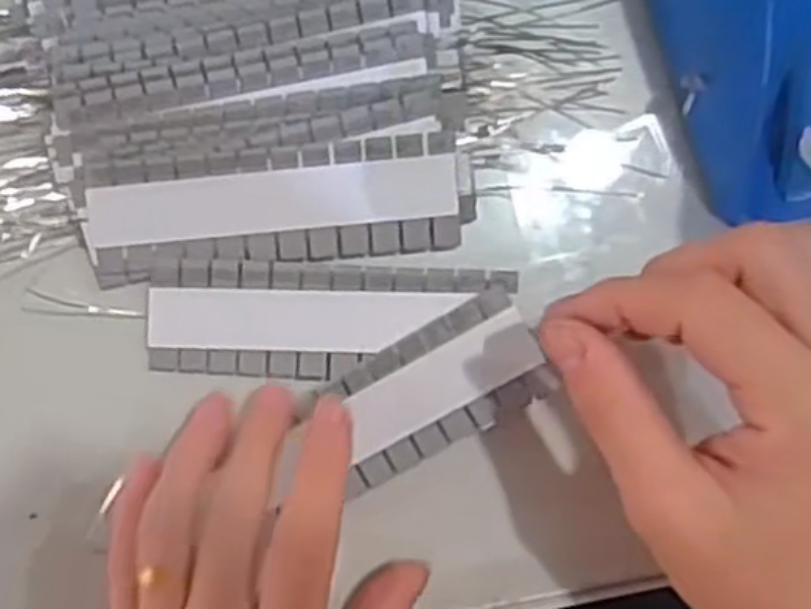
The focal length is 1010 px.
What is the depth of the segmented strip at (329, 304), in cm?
34.8
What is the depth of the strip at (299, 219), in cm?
34.7
